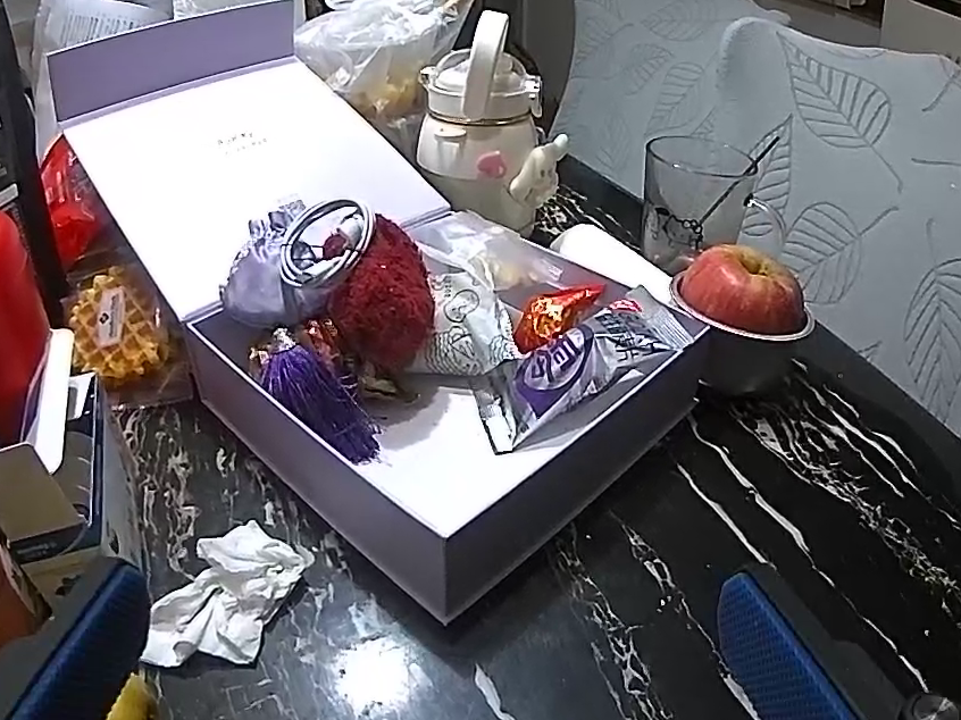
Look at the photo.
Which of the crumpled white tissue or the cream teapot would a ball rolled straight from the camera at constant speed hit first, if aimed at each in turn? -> The crumpled white tissue.
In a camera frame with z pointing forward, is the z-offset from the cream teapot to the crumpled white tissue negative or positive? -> Negative.
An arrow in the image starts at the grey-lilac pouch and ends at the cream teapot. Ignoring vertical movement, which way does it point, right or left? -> Right.
